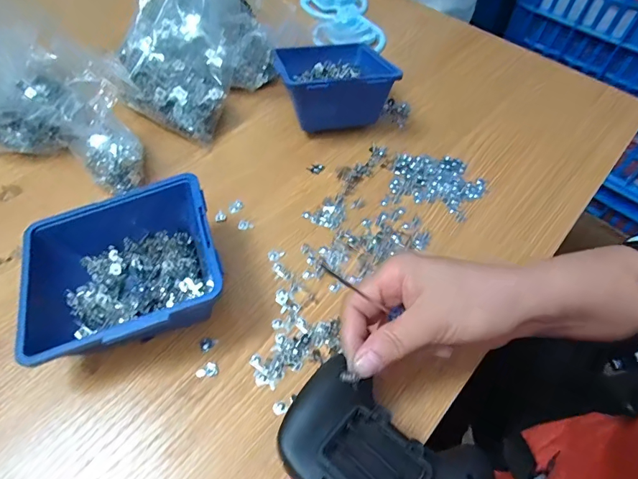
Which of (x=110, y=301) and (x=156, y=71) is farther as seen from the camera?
(x=156, y=71)

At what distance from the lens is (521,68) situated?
575 millimetres

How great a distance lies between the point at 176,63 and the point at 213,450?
0.40 m

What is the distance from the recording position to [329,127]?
46.0 centimetres

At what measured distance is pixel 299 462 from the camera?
0.23m

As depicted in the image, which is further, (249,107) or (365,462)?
(249,107)

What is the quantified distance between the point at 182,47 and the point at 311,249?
286 mm

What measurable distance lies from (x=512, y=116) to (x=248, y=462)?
1.584 ft

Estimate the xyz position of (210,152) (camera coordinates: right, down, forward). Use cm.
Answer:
(-11.7, -9.4, 44.7)

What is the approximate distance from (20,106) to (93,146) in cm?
8.4

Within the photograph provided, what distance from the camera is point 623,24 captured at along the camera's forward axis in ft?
2.48

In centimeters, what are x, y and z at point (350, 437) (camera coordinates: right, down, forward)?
(1.9, 11.8, 24.5)

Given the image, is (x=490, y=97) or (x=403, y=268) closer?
(x=403, y=268)

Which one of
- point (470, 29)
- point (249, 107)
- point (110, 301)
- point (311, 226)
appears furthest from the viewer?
point (470, 29)

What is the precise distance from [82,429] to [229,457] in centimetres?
10.4

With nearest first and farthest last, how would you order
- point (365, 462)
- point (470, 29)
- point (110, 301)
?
1. point (365, 462)
2. point (110, 301)
3. point (470, 29)

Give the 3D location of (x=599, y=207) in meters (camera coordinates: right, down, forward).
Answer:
(0.647, -0.074, 0.951)

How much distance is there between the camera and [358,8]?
64.7cm

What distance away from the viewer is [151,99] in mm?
442

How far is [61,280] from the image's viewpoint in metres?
0.33

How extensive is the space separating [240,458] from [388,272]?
0.530ft

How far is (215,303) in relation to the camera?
342 millimetres

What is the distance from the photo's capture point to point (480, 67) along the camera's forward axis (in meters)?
0.61
